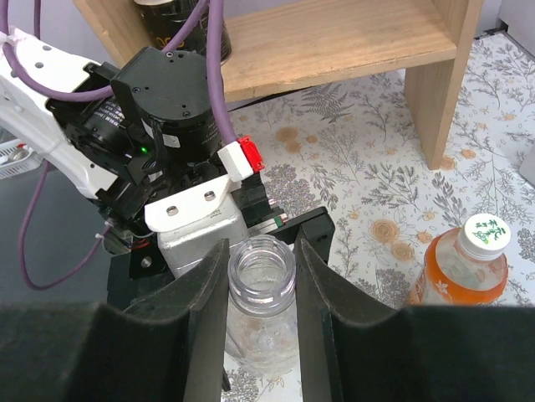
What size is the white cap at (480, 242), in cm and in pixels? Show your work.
Real span ≈ 3.3 cm
Edges: (473, 258), (494, 216)
Apparent span = √((494 − 473)² + (258 − 216)²) = 47 px
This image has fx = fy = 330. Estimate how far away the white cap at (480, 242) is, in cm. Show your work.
Depth = focal length × real span / apparent span = 330 × 3.3 / 47 = 23.2 cm
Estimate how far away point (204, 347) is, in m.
0.076
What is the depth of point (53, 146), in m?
0.408
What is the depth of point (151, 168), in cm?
26.0
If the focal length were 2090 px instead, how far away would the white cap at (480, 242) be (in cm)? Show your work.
Depth = focal length × real span / apparent span = 2090 × 3.3 / 47 = 146.7 cm
